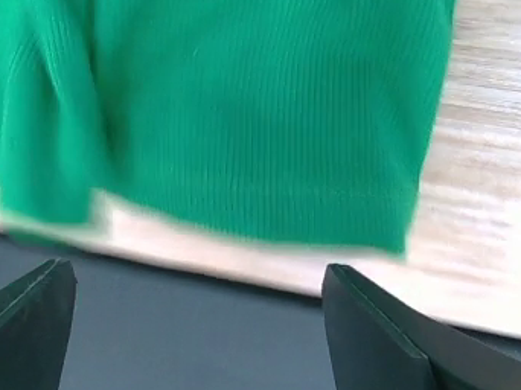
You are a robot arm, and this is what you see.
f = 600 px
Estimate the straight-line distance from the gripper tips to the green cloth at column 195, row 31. About 7.1 centimetres.
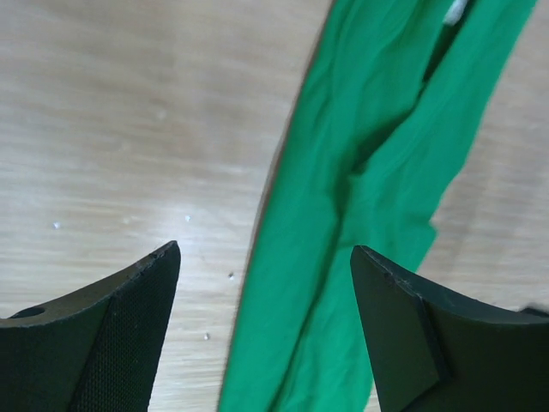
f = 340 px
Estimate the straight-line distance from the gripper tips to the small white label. About 23.0 centimetres.
